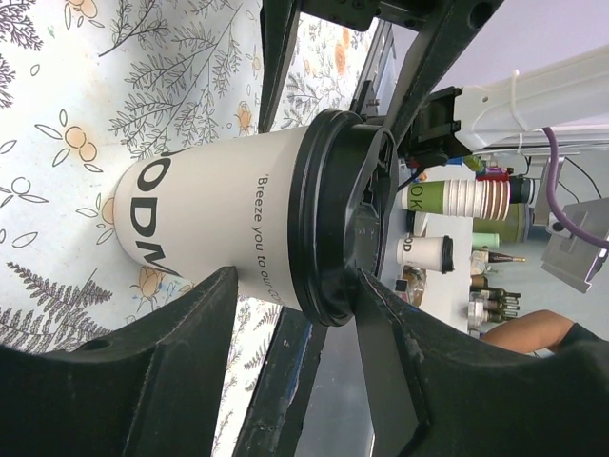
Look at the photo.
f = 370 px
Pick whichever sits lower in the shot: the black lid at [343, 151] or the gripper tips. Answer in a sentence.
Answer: In the shot, the gripper tips appear lower than the black lid at [343, 151].
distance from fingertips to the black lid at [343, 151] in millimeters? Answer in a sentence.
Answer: The black lid at [343, 151] is 53 mm away.
